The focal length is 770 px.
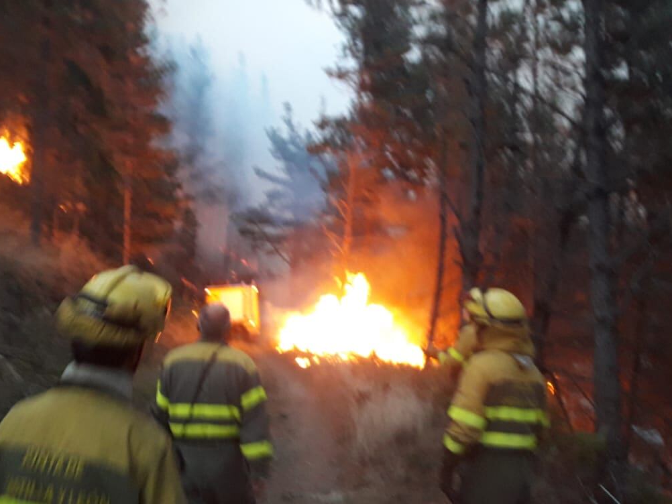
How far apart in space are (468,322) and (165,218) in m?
24.1

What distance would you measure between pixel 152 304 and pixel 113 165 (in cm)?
1682

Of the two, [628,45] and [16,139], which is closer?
[628,45]

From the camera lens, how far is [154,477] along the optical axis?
2086 millimetres

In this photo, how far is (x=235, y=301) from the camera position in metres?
28.6

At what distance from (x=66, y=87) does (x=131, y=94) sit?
611 centimetres

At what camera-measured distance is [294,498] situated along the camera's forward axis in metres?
8.29

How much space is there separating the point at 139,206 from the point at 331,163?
428 inches

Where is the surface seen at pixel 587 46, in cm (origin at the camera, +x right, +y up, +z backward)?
(276, 226, -852)

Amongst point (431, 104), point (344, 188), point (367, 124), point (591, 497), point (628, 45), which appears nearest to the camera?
point (591, 497)

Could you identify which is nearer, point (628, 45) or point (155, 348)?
point (628, 45)

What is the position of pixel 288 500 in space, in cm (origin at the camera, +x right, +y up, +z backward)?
(-51, -263, -825)

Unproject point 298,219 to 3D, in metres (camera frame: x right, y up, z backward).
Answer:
(-2.10, 1.80, -42.22)

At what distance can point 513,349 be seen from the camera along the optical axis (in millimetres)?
4357

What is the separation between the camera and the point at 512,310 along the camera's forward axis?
14.3ft

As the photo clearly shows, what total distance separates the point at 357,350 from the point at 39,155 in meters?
12.7

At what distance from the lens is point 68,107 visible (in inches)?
651

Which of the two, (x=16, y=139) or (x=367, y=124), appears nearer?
(x=16, y=139)

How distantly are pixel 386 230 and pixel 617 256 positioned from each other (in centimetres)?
2375

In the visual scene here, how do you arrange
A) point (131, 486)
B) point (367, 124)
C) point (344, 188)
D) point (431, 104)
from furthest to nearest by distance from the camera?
point (344, 188), point (367, 124), point (431, 104), point (131, 486)

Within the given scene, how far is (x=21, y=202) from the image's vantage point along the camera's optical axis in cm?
2096

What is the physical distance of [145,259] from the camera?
24248mm

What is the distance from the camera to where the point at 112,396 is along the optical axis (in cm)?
217
